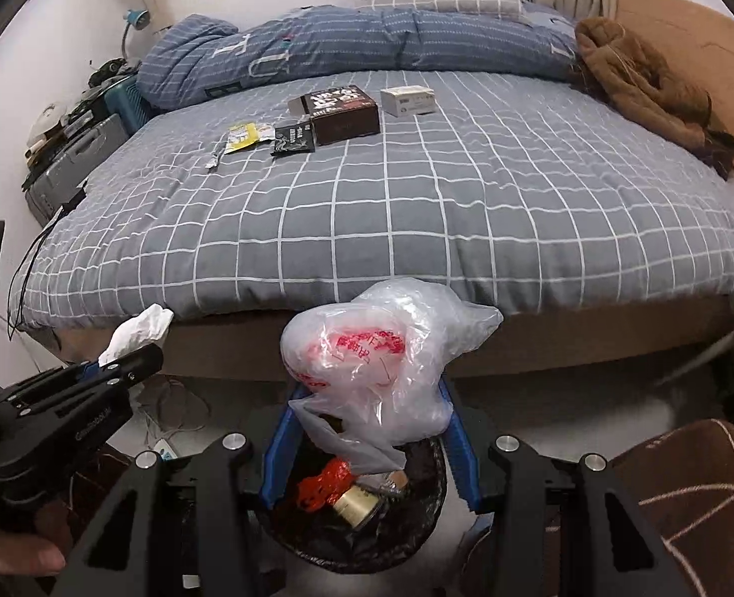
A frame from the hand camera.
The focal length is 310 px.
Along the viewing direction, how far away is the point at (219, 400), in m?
0.722 m, roughly.

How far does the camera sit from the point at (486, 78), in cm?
Looks like 67.4 cm.

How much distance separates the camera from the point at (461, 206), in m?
Maybe 0.265 m.

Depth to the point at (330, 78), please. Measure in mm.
It's roughly 747 mm from the lens.

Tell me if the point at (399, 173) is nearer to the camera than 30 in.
yes

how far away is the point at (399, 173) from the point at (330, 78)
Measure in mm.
Around 707 mm.

